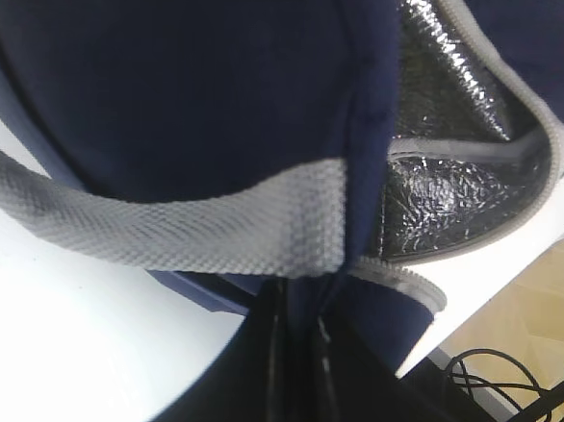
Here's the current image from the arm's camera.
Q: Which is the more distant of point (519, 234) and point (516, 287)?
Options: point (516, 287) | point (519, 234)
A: point (516, 287)
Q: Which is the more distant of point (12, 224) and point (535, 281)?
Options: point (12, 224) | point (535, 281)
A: point (535, 281)
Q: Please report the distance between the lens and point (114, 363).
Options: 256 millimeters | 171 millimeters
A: 256 millimeters
